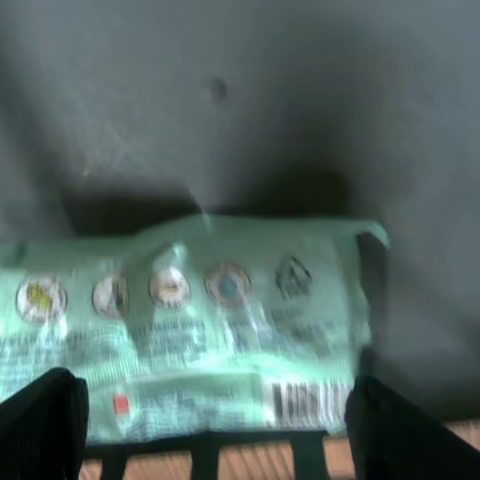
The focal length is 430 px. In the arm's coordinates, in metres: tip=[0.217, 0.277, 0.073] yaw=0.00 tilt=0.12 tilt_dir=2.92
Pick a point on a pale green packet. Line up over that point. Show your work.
Pale green packet: pixel (203, 312)
Where the gripper would land: (220, 325)
Offset right in the picture ≈ -0.005 m
Offset up in the picture ≈ 0.004 m
Picture right, in the arm's axes = (cos(yaw), sin(yaw)) = (cos(0.00), sin(0.00)) = (1.000, 0.000)
Picture up, in the arm's axes = (-sin(yaw), cos(yaw)) = (0.000, 1.000)
Move = offset right * picture right + offset up * picture up = -0.005 * (1.000, 0.000) + 0.004 * (0.000, 1.000) = (-0.005, 0.004) m
Target = tip + move = (0.217, 0.277) + (-0.005, 0.004) = (0.212, 0.281) m
Distance to move = sqrt((-0.005)^2 + 0.004^2) = 0.006 m
Lined up already (within 0.02 m)? 0.006 < 0.02, so yes
